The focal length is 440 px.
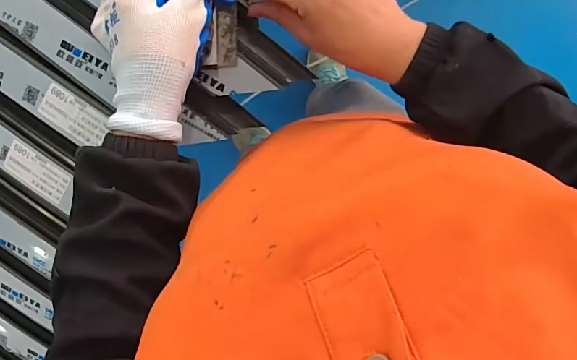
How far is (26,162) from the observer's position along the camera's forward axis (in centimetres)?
35.5

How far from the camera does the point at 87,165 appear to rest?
261mm

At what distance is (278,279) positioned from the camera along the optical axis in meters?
0.169

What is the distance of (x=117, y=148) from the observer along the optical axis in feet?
0.878

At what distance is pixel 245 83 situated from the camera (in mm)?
354

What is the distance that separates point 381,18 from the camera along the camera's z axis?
28.4 centimetres

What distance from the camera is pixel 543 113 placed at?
25.9 cm
